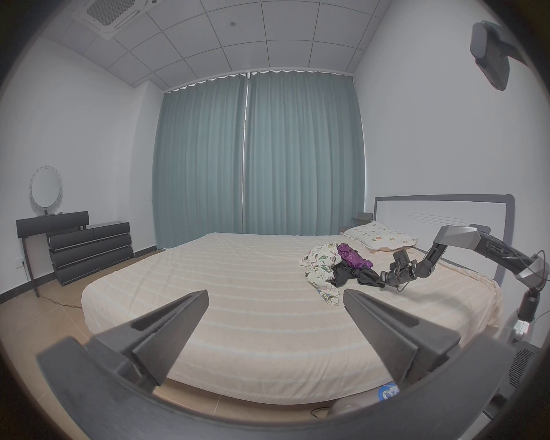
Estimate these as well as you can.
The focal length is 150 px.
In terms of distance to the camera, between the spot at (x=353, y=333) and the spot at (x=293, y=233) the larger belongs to the spot at (x=293, y=233).
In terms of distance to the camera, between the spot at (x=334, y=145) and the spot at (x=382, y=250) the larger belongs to the spot at (x=334, y=145).
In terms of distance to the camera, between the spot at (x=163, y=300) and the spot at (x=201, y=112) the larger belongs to the spot at (x=201, y=112).
